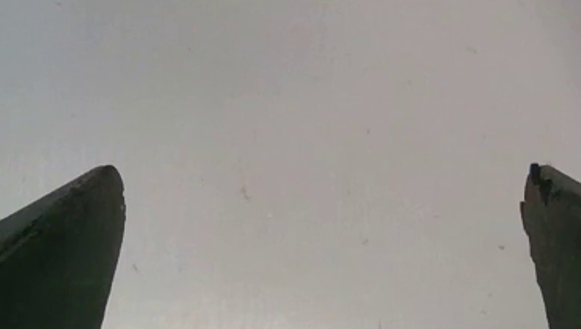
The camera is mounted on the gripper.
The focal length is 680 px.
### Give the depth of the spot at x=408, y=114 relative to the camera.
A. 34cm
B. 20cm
A. 34cm

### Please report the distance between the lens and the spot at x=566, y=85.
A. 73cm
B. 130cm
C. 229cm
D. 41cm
D. 41cm

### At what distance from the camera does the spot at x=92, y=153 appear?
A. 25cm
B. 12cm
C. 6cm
A. 25cm

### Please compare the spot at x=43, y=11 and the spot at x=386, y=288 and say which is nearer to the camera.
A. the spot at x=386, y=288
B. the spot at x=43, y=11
B. the spot at x=43, y=11

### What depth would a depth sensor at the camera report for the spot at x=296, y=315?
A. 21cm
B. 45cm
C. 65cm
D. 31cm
D. 31cm

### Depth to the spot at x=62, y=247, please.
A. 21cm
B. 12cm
B. 12cm

